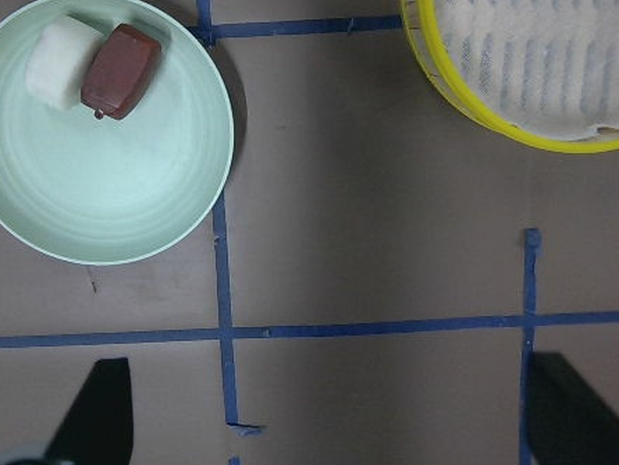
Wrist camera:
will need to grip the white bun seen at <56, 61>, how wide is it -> 1.5 inches
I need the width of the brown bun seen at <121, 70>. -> 1.6 inches
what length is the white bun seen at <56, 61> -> 2.5 inches
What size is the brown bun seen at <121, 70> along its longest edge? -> 2.6 inches
